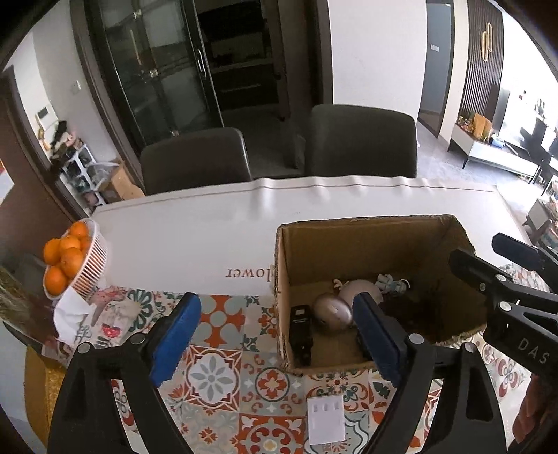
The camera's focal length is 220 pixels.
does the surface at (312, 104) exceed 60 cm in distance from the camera Yes
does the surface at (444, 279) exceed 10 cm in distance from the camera Yes
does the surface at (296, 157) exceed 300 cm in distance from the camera No
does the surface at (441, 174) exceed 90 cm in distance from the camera Yes
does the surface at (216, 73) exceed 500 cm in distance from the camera No
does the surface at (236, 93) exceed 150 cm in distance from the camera Yes
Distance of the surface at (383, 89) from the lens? 93 cm
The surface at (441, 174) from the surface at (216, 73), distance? 306 cm
